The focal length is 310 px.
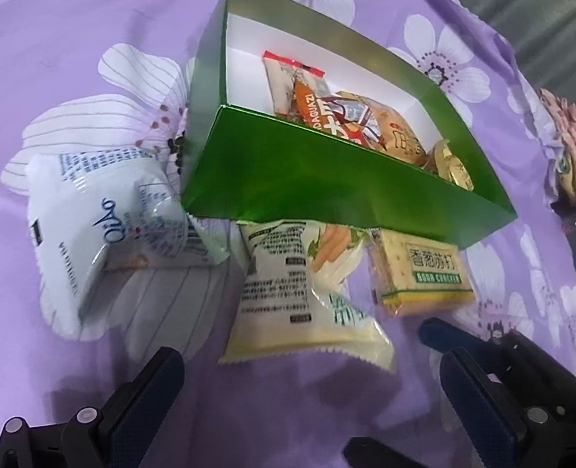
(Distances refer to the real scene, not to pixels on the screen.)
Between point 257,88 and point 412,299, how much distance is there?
0.202 m

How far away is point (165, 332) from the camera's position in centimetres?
11.7

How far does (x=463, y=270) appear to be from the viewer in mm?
226

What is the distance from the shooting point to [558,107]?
553 mm

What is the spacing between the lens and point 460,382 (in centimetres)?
7.9

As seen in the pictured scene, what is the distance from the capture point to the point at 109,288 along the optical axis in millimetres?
113

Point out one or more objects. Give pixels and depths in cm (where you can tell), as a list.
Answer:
- green box (316, 183): 14.6 cm
- purple flowered cloth (16, 268)
- yellow cracker pack (421, 276): 19.2 cm
- cream pack (296, 298): 11.8 cm
- white pack (81, 238): 8.6 cm

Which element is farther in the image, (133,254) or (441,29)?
(441,29)

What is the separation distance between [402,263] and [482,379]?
12.3 centimetres

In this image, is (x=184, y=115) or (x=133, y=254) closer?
(x=133, y=254)

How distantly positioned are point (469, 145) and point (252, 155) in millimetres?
262

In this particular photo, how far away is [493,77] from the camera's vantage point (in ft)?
1.535

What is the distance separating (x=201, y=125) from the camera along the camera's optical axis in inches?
4.92

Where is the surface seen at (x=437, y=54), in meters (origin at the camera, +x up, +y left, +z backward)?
(0.343, -0.267, -0.456)

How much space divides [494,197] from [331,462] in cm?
26.5

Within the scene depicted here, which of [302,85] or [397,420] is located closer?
[397,420]

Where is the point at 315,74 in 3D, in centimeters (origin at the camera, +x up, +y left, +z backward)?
(16.1, -2.4, -28.1)

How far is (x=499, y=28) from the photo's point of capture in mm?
725
